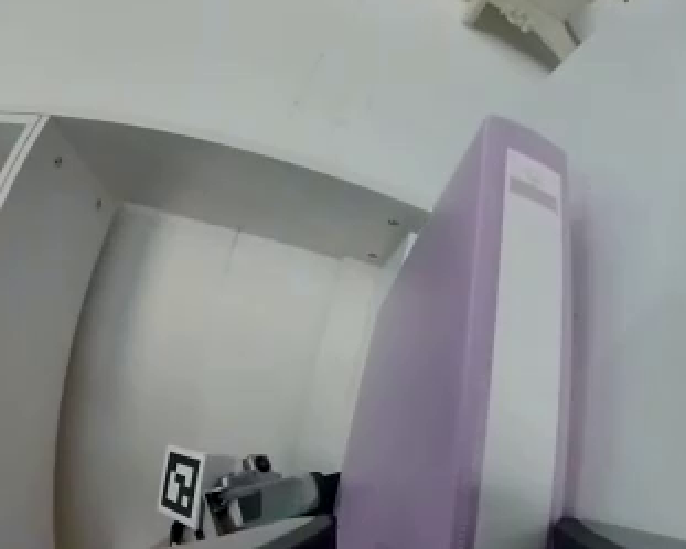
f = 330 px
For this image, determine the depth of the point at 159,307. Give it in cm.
The distance from the camera to the point at 159,307 comes out to 57.8 centimetres.
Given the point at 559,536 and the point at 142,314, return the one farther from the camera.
In terms of distance to the camera, between the point at 559,536 and the point at 142,314 the larger belongs to the point at 142,314.
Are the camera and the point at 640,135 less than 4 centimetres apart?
No
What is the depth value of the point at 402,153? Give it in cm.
The point at 402,153 is at a depth of 67.7 centimetres.
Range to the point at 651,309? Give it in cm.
The point at 651,309 has a depth from the camera of 6.9 centimetres.
